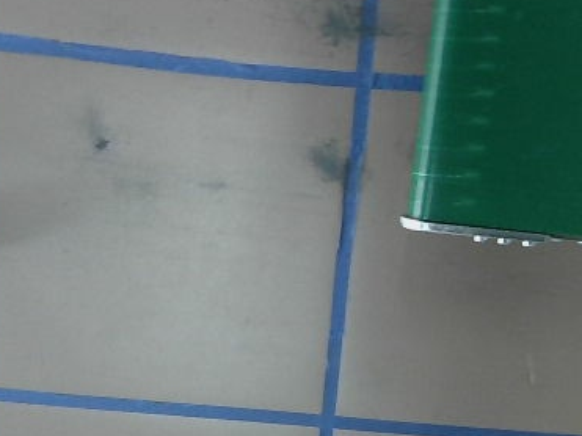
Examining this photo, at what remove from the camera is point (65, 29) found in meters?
0.46

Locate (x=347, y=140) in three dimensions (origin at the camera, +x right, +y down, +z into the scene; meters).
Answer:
(0.037, -0.050, 0.471)

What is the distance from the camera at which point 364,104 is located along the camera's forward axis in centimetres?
46.7

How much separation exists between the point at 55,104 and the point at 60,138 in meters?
0.02

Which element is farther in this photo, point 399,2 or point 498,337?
point 498,337

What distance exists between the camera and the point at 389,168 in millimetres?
475

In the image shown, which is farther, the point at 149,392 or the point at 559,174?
the point at 149,392

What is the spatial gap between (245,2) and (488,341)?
27.8 cm

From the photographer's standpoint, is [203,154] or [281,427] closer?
[203,154]

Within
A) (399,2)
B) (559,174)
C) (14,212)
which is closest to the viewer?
(559,174)

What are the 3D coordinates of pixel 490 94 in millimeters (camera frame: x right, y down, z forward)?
(110, -68, 396)

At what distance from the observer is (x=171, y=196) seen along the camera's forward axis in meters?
0.48

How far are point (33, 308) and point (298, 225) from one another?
0.618ft

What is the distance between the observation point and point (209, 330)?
19.62 inches

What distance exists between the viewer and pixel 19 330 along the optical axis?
500mm

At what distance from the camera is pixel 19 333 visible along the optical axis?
50.0 centimetres

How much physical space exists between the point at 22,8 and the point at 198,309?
222 millimetres

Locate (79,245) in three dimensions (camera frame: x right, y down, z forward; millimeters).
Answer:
(-141, 18, 487)

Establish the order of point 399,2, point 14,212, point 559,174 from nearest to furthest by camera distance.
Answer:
point 559,174, point 399,2, point 14,212

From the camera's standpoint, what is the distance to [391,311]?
49.4 centimetres

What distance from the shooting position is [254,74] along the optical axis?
0.46 metres

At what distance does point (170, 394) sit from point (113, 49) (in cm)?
23.6

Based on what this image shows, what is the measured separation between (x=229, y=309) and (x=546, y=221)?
0.706 feet
